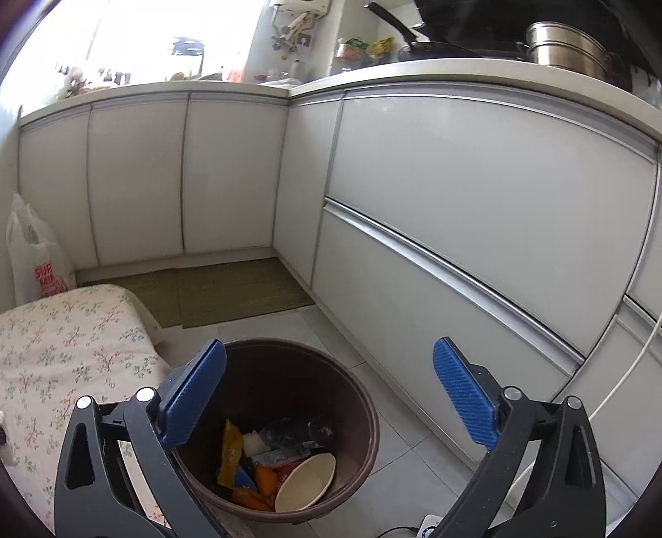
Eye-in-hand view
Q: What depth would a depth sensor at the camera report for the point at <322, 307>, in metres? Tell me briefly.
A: 0.903 meters, roughly.
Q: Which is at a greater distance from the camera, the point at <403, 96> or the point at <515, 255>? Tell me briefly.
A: I think the point at <403, 96>.
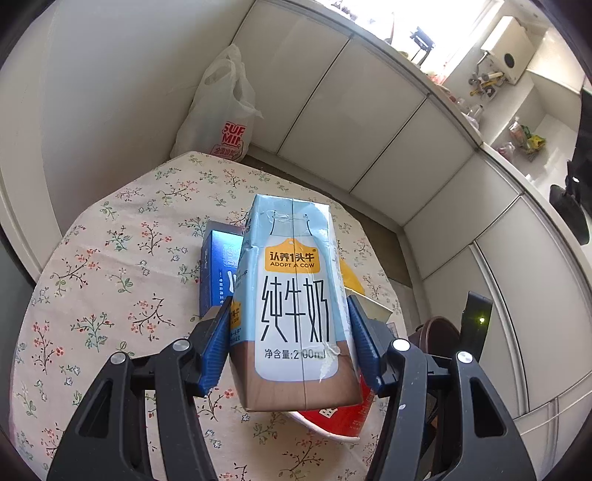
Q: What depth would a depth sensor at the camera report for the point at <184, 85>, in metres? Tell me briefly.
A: 0.533 meters, roughly.
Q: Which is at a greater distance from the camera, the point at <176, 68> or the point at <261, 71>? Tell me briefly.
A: I think the point at <261, 71>.
